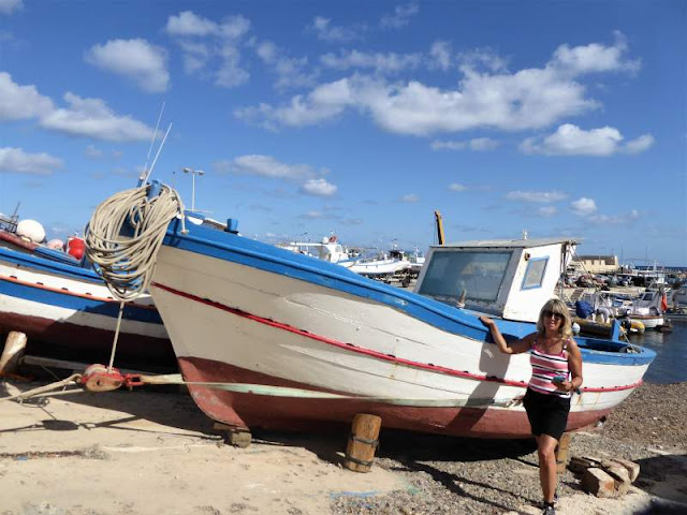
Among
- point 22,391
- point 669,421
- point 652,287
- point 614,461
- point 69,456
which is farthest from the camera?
point 652,287

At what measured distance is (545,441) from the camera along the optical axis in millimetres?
4320

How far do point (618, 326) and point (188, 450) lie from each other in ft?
20.7

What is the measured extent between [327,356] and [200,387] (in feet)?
4.59

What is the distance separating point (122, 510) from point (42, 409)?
2.81m

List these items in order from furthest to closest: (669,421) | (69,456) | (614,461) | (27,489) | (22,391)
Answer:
(669,421), (22,391), (614,461), (69,456), (27,489)

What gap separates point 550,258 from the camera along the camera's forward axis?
6.60 m

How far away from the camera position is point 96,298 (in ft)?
24.8

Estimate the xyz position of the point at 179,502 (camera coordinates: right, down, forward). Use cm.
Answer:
(-126, 189, 401)

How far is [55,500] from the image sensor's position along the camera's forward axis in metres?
3.76

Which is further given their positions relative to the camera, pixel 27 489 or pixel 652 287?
pixel 652 287

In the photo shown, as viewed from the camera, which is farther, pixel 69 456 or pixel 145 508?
pixel 69 456

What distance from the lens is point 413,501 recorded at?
4.59 m

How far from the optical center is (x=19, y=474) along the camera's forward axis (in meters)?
4.07

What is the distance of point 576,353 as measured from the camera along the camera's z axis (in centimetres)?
435

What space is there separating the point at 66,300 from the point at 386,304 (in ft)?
17.1

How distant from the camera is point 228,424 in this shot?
5.30m

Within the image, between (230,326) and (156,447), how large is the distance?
1391 millimetres

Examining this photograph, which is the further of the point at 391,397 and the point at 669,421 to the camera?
the point at 669,421

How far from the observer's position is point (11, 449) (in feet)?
15.1

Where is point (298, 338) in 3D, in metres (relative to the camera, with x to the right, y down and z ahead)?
(-0.41, 0.75, 4.84)

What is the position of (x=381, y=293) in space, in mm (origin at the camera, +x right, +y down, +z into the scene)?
(344, 324, 4688)

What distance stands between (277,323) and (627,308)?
3278cm
